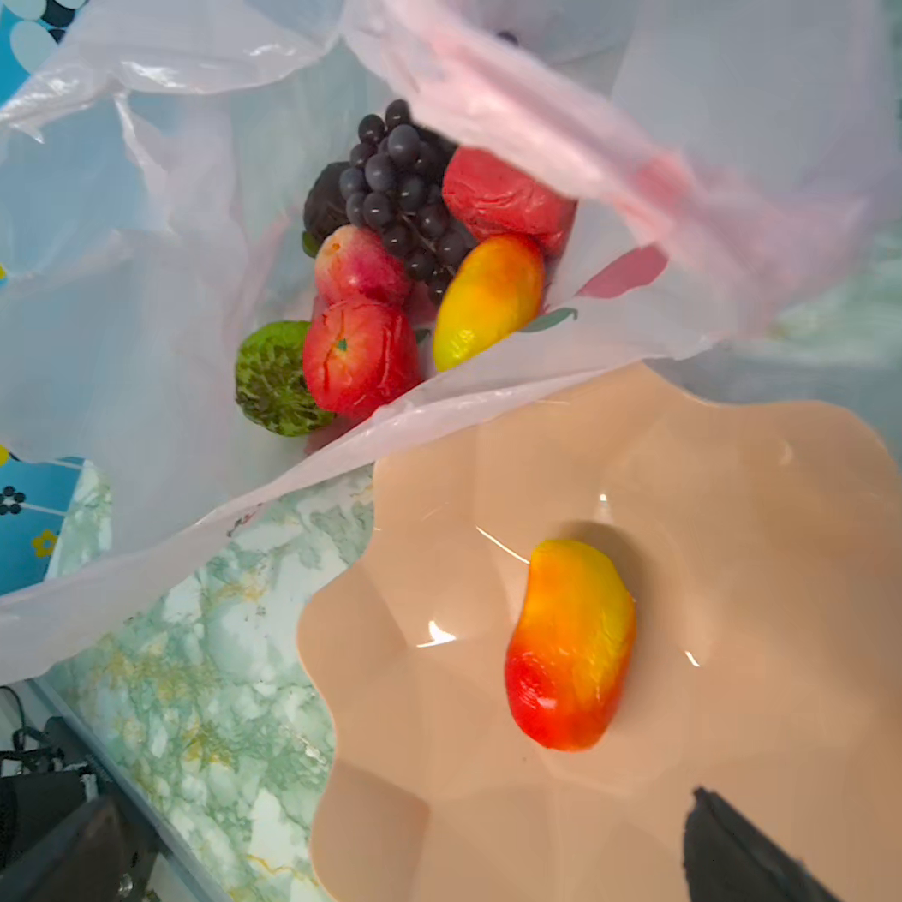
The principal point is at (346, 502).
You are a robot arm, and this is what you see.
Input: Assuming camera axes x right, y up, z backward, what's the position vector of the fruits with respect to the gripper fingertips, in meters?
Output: [-0.006, 0.170, -0.246]
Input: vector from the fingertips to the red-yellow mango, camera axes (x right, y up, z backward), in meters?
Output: [0.048, 0.147, -0.198]
